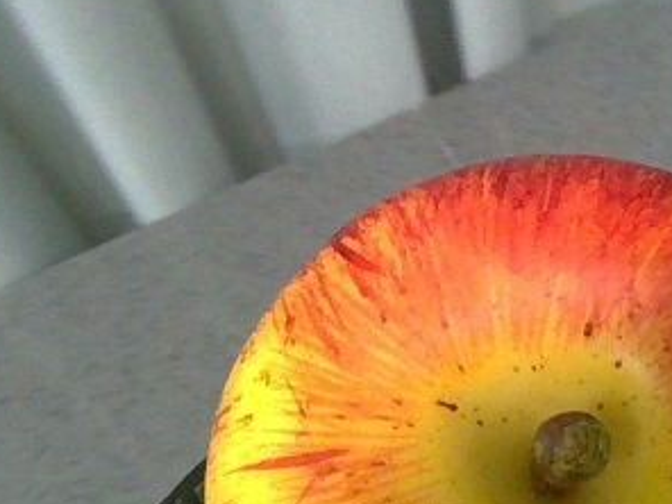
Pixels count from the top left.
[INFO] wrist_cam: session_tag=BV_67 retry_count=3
Q1. Which is closer to where the photo was taken from, point <532, 69> or the red-and-yellow held apple located at <568, 468>?
A1. The red-and-yellow held apple located at <568, 468>

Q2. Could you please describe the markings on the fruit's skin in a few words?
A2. Reddish streaks and small dark specks

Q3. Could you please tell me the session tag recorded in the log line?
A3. The session tag is BV_67.

Q4. Camera-to-point <128, 343> range, in cm?
A4. 39.3 centimeters

Q5. Depth to point <259, 434>, please. I need it in cm.
A5. 7.8 centimeters

Q6. How much distance separates the camera from point <509, 486>, in cm?
A6. 7.3 centimeters

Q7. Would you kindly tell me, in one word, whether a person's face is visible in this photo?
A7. No

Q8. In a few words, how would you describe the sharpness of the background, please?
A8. Soft and slightly grainy

